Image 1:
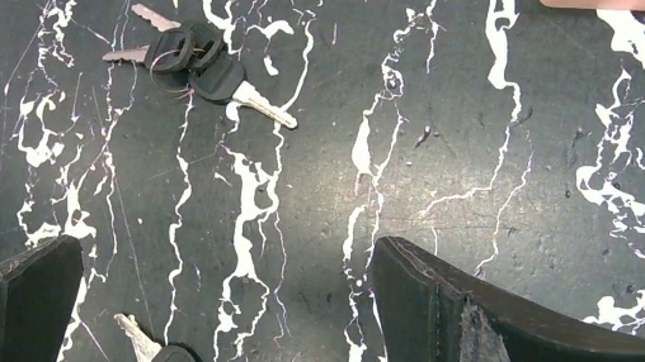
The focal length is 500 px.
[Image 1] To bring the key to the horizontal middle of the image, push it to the right.
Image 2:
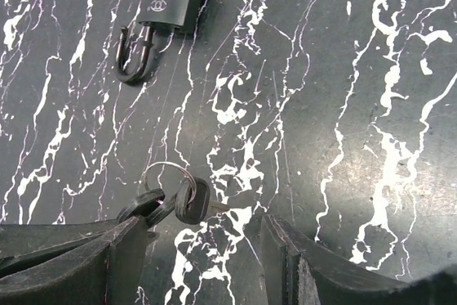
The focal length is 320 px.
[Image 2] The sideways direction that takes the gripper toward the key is left.
